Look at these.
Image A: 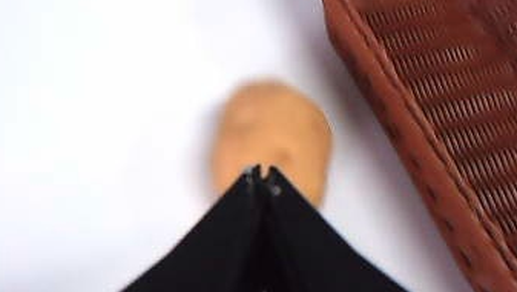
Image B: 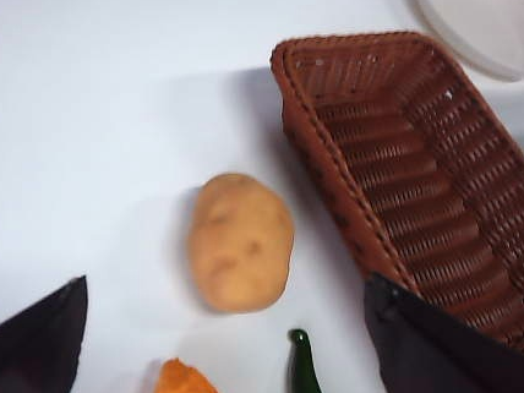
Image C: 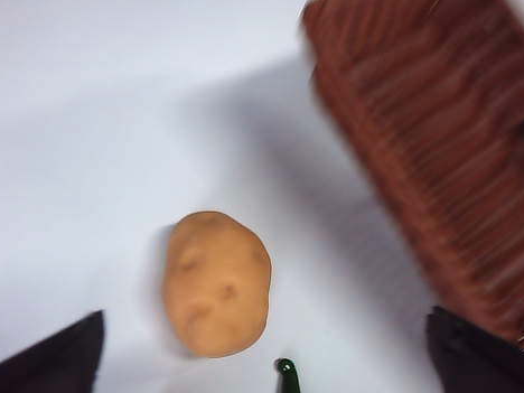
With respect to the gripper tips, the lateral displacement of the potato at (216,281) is 28 millimeters to the left.
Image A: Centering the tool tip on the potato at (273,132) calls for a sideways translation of 6 millimeters to the right.
